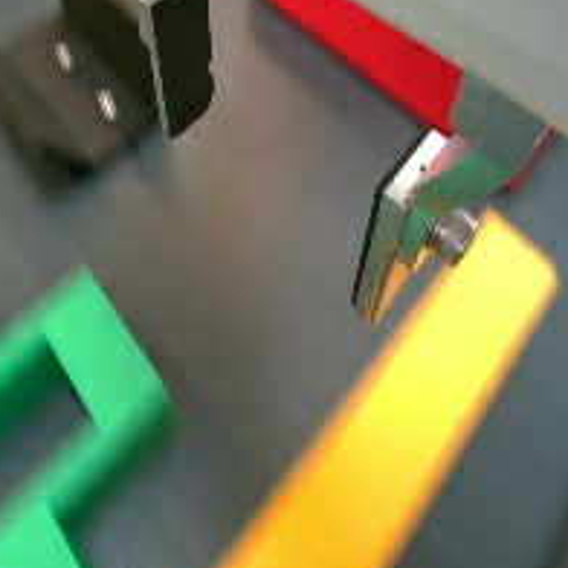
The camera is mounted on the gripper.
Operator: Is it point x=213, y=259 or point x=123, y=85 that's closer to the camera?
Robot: point x=213, y=259
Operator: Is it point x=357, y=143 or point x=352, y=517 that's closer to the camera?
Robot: point x=352, y=517
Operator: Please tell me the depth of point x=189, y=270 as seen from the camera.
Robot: about 24.5 cm
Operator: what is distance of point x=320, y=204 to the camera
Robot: about 27.4 cm
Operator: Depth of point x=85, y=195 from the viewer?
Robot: about 26.0 cm
